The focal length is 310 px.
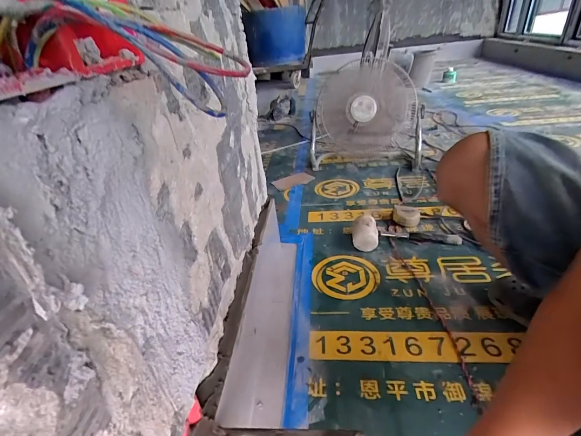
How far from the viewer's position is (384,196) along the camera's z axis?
3.737ft

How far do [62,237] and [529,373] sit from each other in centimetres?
44.1

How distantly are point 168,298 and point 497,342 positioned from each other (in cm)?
62.9

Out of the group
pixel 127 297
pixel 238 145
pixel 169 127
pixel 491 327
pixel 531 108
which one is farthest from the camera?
pixel 531 108

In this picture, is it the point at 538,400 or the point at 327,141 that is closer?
the point at 538,400

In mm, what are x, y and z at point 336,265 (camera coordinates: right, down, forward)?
(122, 128, 837)

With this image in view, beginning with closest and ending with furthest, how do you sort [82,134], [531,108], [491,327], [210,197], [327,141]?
1. [82,134]
2. [210,197]
3. [491,327]
4. [327,141]
5. [531,108]

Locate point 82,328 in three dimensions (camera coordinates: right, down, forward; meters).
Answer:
(-0.130, 0.070, 0.196)

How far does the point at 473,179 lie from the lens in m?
0.476

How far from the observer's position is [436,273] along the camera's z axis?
30.96 inches

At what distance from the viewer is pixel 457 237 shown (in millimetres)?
869

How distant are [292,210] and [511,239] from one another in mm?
742

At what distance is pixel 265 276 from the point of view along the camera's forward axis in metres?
0.817

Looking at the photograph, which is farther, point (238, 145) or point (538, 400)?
point (238, 145)

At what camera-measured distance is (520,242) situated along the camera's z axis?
1.393 ft

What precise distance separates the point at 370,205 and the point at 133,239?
939mm

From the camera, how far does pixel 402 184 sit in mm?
1198

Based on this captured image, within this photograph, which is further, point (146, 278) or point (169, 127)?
point (169, 127)

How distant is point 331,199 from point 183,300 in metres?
0.869

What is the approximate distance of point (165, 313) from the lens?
29.4cm

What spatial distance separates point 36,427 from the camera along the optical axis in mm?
164

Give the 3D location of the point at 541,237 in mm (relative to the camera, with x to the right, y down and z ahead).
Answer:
(334, 26, 416)

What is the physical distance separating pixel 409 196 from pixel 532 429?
874 millimetres
